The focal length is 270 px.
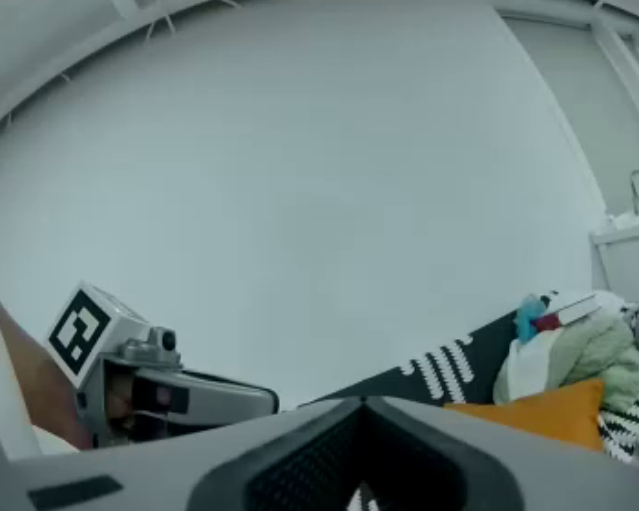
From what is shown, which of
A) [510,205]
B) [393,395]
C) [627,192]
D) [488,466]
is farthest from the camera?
[627,192]

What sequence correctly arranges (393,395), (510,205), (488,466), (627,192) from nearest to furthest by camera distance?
1. (488,466)
2. (393,395)
3. (510,205)
4. (627,192)

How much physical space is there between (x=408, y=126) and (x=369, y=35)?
598 millimetres

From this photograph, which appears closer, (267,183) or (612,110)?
(267,183)

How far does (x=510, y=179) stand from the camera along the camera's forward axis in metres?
1.054

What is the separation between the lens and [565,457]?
4.7 cm

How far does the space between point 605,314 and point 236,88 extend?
66.78 inches

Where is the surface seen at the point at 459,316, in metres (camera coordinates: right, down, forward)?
(0.546, 0.247, 0.984)

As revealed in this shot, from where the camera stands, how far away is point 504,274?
3.271 feet

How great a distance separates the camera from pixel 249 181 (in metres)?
1.096

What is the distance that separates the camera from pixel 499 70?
3.755 ft

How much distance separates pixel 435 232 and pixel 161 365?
1032mm

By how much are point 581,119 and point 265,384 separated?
2481mm

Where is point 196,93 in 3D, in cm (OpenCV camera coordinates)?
(-59.9, -74.5, 117.0)

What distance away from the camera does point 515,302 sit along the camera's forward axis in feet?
3.209

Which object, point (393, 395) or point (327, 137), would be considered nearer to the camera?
point (393, 395)

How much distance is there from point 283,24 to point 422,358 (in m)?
1.726

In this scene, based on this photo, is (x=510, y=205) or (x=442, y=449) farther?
(x=510, y=205)

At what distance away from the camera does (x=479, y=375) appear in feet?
2.801

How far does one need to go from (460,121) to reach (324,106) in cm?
64.0

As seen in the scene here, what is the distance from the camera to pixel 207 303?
1.036 m

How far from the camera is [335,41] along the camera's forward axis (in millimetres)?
1190

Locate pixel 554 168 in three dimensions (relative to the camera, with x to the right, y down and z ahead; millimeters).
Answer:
(1172, -453, 1054)
